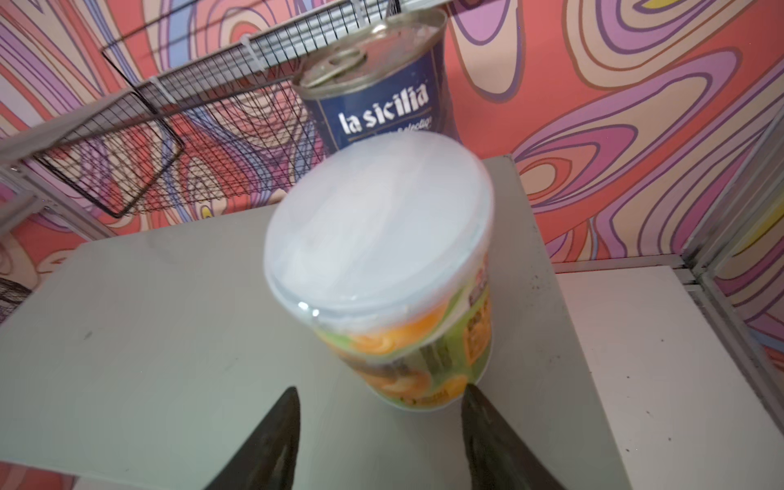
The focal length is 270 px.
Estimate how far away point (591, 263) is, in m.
0.509
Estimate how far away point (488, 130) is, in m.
0.387
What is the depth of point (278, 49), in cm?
31.1
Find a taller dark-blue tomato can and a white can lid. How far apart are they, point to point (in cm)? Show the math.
Taller dark-blue tomato can: pixel (371, 87), depth ≈ 10.5 cm
White can lid: pixel (382, 223), depth ≈ 7.7 cm
Difference across the image ≈ 5.1 cm
Depth difference = 10.5 - 7.7 = 2.8 cm
Distance = √(difference across the image² + depth difference²) = √(5.1² + 2.8²) = 5.8 cm
